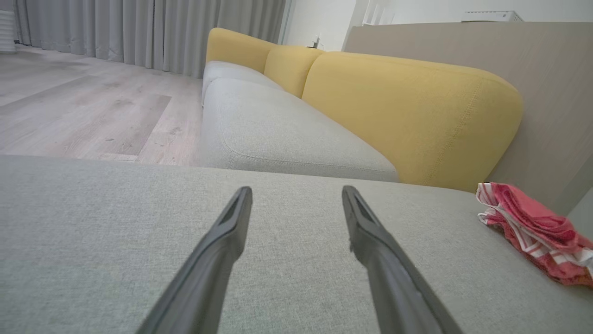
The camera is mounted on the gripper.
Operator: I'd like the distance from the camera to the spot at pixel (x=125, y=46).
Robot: 266.6 cm
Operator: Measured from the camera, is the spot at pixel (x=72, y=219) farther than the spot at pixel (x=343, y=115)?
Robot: Nope
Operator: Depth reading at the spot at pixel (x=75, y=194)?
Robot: 21.1 cm
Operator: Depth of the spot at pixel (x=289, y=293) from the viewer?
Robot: 17.0 cm
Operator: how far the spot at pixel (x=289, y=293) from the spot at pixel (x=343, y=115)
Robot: 101.5 cm
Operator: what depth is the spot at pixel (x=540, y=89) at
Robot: 66.3 cm
